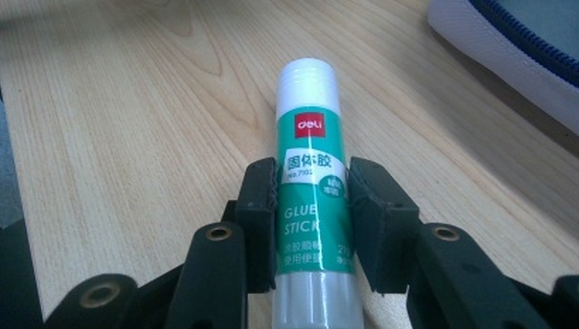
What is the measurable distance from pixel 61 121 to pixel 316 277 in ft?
0.467

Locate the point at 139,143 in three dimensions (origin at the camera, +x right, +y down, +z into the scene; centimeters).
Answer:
(-6.7, -0.9, 13.5)

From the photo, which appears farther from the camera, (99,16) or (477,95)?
(99,16)

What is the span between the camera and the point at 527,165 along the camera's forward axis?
12.2cm

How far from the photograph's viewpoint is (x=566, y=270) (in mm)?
101

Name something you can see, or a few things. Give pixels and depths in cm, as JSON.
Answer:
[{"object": "green glue stick", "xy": [309, 138], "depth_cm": 9.9}]

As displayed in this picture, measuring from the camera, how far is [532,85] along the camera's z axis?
112 millimetres

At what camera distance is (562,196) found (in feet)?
0.377

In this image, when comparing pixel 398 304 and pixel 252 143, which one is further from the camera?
pixel 252 143

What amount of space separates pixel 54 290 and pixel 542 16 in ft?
0.801

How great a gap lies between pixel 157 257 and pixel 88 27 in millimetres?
155

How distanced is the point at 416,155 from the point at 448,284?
0.264 ft

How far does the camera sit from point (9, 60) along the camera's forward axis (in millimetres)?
170

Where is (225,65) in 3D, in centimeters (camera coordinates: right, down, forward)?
(-3.3, -5.1, 15.9)

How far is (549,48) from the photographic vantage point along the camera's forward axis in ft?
0.319

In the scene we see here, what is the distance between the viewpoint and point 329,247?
0.264ft

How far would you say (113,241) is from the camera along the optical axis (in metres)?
0.112

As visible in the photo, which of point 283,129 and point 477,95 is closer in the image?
point 283,129
